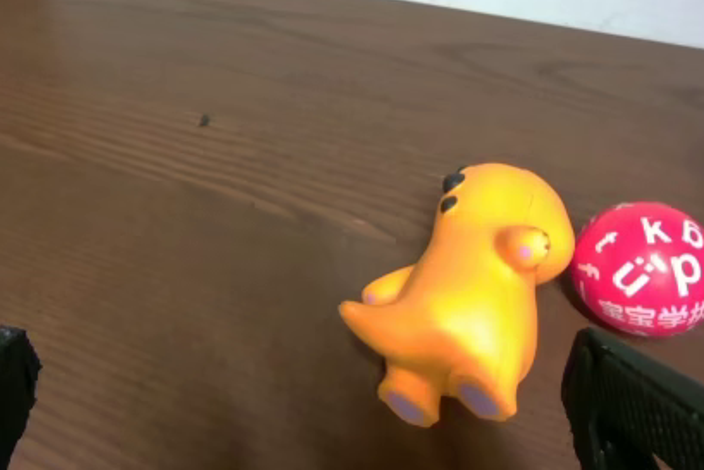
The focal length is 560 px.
[request] How far apart are the fingertips and the red ball?
[reply] 0.219 m
[request] The gripper tips — how far from the orange dinosaur?
[reply] 0.131 m
